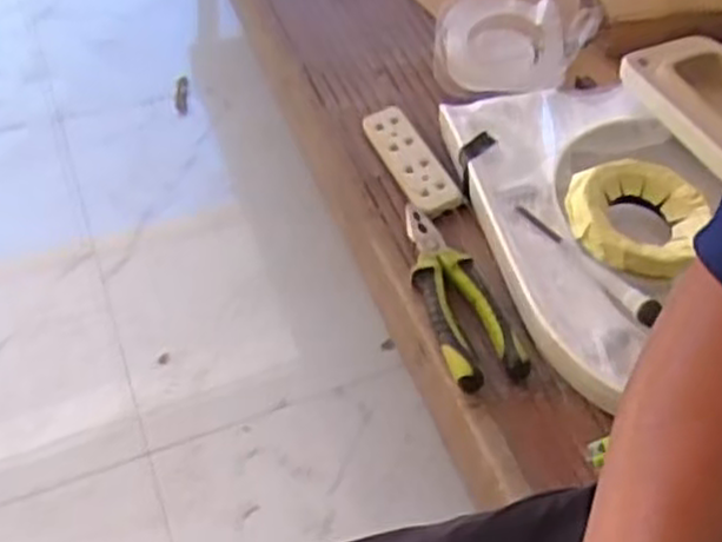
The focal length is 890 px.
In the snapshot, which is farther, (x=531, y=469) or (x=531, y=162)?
(x=531, y=162)

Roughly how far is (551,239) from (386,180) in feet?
0.618

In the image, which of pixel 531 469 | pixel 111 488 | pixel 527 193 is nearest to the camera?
pixel 531 469

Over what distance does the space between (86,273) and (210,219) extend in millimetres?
188

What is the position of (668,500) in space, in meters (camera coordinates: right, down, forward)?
(0.107, 0.080, 0.302)

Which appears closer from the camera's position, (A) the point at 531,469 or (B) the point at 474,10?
(A) the point at 531,469

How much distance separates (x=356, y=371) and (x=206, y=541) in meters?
0.262

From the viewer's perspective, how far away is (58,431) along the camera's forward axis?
1.122 meters

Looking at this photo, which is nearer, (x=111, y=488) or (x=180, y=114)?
(x=111, y=488)

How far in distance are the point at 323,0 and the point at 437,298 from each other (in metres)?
0.494

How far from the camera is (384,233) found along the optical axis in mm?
817

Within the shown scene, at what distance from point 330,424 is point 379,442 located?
0.063 metres

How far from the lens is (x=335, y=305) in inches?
48.70

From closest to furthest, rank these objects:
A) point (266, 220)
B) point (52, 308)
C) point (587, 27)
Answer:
point (587, 27)
point (52, 308)
point (266, 220)

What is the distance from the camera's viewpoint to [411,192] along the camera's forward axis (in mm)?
858

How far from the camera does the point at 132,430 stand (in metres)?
1.120

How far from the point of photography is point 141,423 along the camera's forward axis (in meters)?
1.121

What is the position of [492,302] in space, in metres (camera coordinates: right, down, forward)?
(0.113, 0.027, 0.756)

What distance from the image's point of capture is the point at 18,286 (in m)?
1.212

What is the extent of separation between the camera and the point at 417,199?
33.48 inches

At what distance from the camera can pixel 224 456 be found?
105.0 cm

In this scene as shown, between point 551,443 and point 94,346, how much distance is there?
680 mm

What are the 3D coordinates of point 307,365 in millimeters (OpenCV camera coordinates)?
(-63, 118, 1137)
